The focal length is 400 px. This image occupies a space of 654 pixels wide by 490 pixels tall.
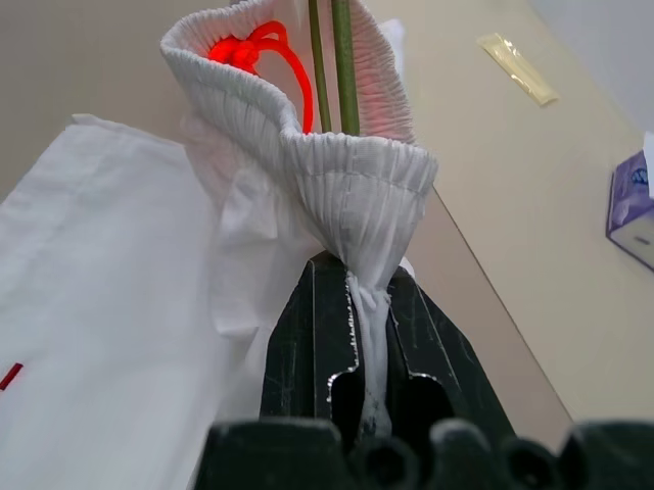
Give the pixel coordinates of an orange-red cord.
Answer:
(268, 46)

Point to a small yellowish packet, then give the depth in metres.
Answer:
[518,68], 0.552 metres

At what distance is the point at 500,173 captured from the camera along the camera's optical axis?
0.41m

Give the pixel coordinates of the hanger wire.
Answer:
(344, 60)

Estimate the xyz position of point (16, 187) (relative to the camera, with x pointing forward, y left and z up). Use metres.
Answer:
(0.230, 0.176, 0.033)

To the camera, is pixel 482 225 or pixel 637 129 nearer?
pixel 482 225

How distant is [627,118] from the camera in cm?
54.5

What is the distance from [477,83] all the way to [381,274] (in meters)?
0.49

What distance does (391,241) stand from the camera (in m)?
0.07

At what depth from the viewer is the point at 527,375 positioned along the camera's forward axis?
0.994 feet

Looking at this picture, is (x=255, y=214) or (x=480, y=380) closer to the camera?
(x=480, y=380)

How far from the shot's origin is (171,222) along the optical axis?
0.25 meters

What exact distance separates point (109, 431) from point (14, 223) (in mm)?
126

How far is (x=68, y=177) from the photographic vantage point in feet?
0.80

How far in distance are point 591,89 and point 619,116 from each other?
0.188 feet

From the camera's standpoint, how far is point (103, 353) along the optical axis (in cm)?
19.7

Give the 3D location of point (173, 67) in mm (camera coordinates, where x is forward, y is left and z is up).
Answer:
(121, 45, 53)

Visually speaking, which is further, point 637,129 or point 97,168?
point 637,129

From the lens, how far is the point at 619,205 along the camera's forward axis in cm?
41.6

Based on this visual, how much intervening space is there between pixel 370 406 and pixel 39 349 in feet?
0.63
